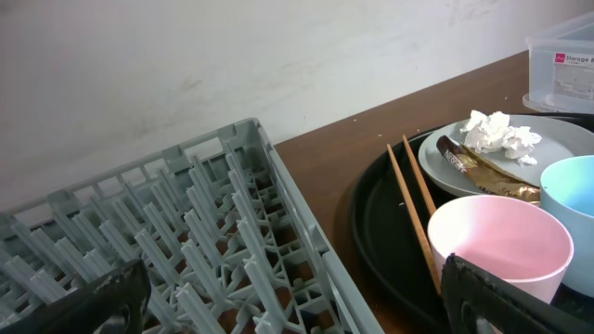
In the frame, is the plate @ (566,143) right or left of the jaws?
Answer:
Right
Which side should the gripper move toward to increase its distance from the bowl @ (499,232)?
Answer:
Left
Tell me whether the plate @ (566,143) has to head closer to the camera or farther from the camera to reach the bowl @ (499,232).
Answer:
Closer
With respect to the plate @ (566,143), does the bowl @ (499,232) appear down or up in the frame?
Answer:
Down
